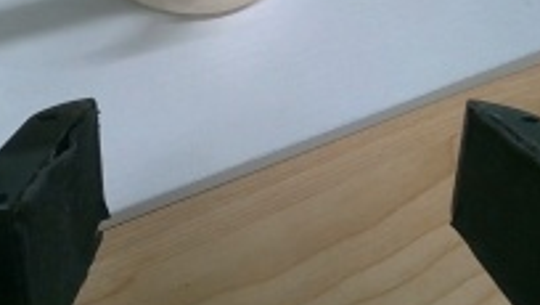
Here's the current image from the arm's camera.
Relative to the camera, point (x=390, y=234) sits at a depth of 0.205 meters.
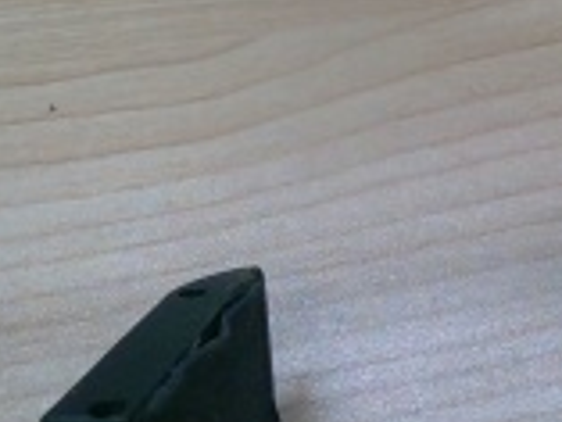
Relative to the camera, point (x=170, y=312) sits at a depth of 0.082 meters.
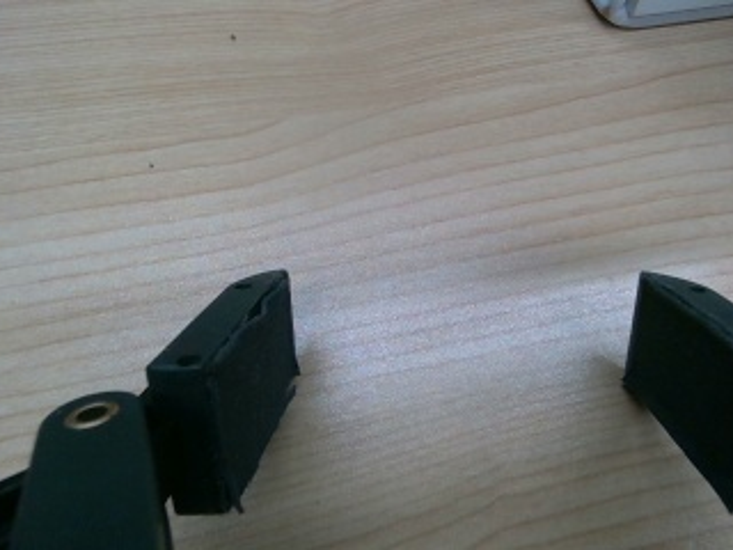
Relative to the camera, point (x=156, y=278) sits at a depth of 0.120 meters.
